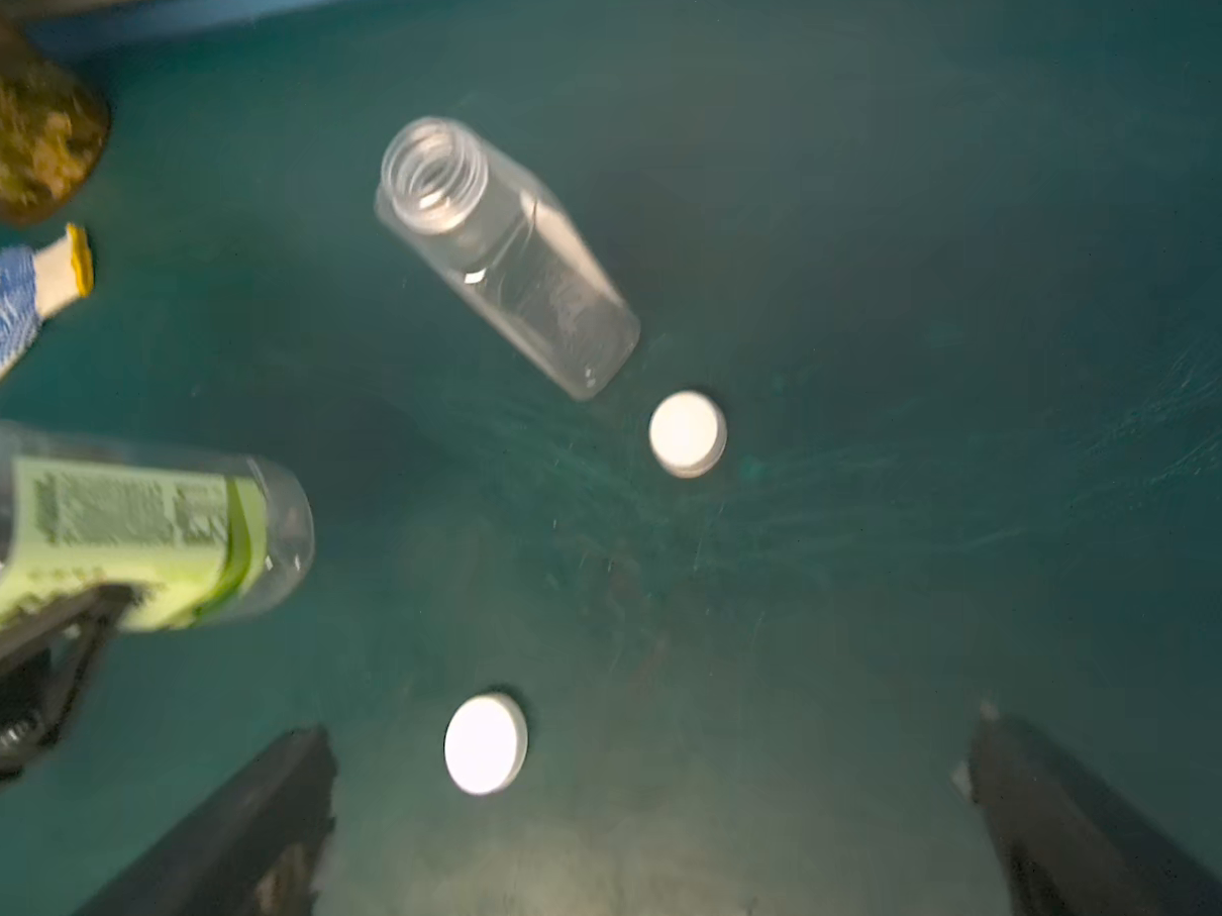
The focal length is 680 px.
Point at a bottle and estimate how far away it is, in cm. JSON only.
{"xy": [469, 208], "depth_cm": 27.3}
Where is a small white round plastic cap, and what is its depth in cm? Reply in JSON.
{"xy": [489, 726], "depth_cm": 34.7}
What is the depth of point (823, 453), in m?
0.347
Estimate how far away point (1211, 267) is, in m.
0.324
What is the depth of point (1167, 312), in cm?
32.3
